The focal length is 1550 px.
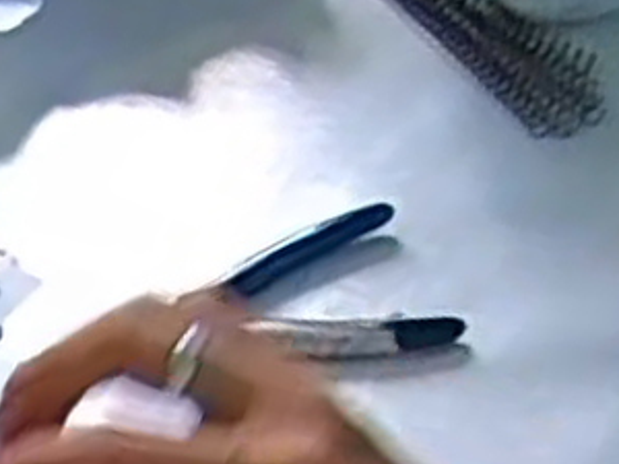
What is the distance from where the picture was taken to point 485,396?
55.6 centimetres

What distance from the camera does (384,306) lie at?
0.591m

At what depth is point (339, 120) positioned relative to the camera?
26.65 inches

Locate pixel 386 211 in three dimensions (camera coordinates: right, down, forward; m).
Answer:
(0.031, -0.008, 0.623)

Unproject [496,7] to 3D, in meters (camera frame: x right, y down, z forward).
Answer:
(0.087, -0.104, 0.715)

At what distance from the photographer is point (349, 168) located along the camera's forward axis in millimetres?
664

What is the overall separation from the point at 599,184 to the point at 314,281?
0.135 m

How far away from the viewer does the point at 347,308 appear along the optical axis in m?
0.587

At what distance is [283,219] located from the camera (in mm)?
672

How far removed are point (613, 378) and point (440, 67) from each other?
0.182 metres

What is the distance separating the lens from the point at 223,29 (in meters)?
0.727

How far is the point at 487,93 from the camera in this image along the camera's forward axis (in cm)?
67.7

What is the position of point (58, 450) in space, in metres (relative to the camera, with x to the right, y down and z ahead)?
(-0.059, 0.051, 0.366)

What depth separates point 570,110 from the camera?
2.218ft

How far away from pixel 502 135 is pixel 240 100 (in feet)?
0.385
